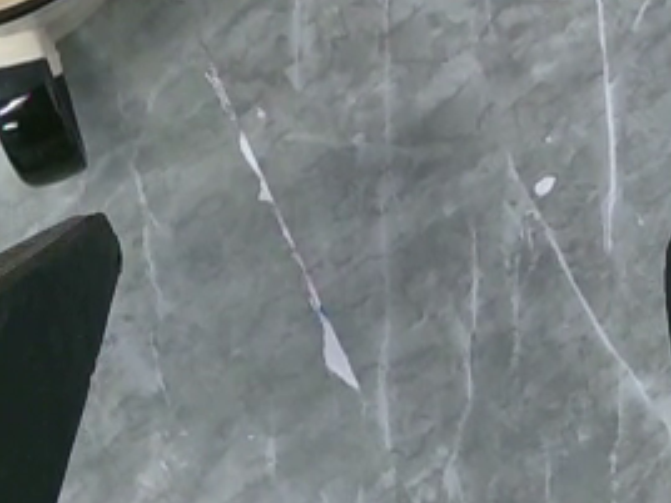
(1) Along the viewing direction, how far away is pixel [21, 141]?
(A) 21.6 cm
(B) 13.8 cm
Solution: A
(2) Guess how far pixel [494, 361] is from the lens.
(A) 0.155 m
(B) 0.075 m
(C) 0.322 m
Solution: C
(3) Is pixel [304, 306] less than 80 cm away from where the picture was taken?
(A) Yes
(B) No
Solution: A
